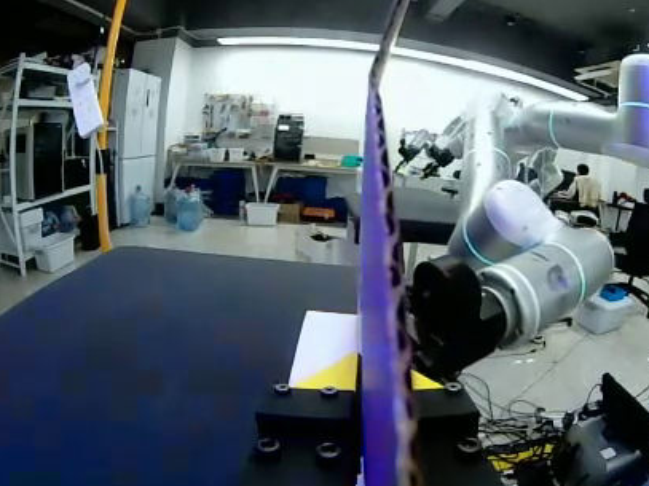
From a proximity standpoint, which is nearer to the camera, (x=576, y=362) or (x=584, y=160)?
(x=576, y=362)

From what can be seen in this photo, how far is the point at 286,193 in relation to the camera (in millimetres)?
4561

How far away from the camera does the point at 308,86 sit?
14.962 feet

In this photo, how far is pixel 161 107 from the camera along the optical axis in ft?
13.667

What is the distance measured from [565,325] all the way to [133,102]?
5037 mm

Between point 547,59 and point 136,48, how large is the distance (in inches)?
250.15

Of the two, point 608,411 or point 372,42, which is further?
point 372,42

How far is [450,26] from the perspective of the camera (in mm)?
3793

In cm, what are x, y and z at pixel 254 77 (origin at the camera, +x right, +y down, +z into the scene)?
(-112.1, -247.0, 457.4)

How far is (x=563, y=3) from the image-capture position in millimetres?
2562

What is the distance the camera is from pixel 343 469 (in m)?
0.063

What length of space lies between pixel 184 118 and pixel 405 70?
3.460 m

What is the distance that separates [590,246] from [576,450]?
2.642 feet

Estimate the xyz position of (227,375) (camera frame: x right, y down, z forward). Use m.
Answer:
(-0.118, 0.155, 0.365)

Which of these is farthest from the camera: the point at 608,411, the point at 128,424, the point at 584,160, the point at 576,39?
the point at 584,160

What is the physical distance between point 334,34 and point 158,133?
2.836m

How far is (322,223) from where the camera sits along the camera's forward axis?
443.3cm

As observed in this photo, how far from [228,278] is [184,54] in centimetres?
506.0

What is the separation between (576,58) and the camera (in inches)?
143.10

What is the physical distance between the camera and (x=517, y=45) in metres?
3.745

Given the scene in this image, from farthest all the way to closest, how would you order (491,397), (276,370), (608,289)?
(608,289)
(491,397)
(276,370)

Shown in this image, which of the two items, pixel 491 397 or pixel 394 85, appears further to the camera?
pixel 394 85

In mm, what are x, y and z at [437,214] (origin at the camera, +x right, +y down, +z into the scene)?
(516, -132, 1476)
